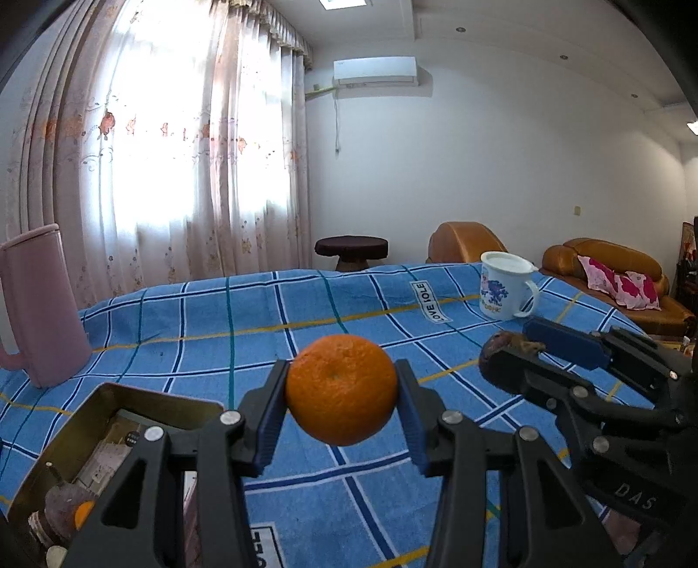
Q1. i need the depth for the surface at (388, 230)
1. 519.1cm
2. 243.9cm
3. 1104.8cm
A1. 2

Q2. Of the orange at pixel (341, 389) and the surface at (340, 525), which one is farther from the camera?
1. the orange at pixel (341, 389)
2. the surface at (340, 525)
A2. 2

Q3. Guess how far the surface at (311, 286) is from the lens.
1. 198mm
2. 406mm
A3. 2

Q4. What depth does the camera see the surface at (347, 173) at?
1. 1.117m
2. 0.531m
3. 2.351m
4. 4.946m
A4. 3

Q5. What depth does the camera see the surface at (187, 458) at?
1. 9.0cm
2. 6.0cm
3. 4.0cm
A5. 2

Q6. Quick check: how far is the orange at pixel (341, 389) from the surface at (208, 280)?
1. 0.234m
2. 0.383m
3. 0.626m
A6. 2

